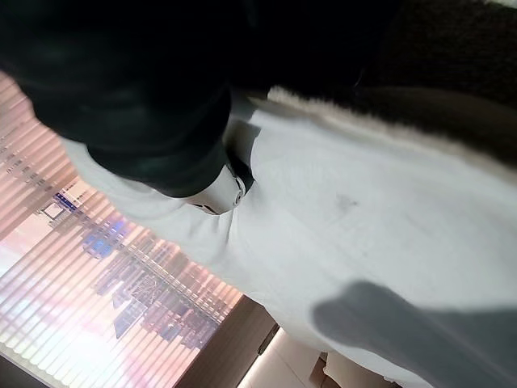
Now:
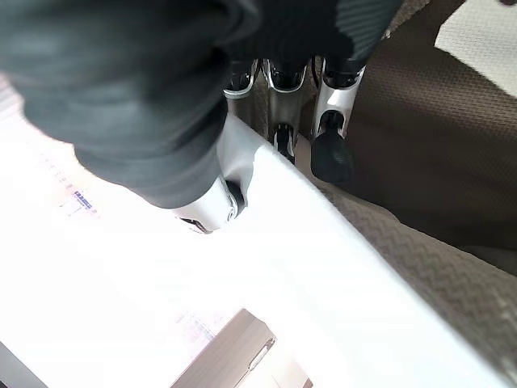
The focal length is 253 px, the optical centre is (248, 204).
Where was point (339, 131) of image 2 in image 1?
moved
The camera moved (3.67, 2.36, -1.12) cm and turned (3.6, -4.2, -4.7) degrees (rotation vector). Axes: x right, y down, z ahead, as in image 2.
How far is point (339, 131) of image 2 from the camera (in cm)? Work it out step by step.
In image 1: it moved, so can't triangulate
Depth by eye ≈ 11.6 cm
